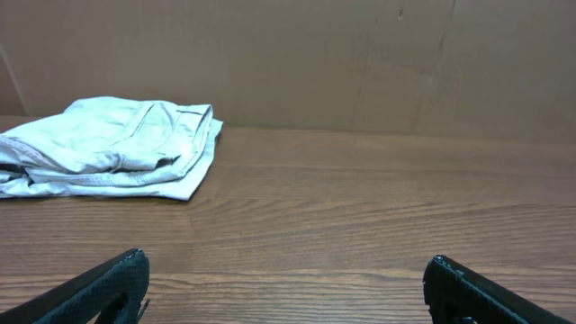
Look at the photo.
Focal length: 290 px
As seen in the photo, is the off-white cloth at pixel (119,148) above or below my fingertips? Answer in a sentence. The off-white cloth at pixel (119,148) appears above the fingertips in the photo.
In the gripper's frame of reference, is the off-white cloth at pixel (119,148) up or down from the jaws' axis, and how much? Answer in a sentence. Go 8.9 cm down.
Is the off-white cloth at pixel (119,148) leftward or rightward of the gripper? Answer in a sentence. I'd say left.
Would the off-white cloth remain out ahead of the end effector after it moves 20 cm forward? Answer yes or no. Yes
